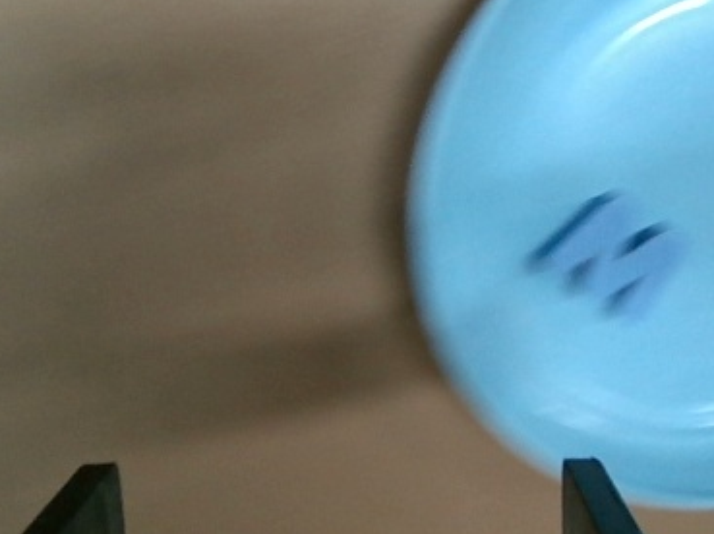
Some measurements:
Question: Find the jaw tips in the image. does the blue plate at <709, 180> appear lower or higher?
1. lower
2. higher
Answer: 2

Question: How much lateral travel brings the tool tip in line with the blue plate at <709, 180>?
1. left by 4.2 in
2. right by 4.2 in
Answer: 2

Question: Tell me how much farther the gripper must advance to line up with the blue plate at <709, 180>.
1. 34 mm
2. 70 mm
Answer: 2

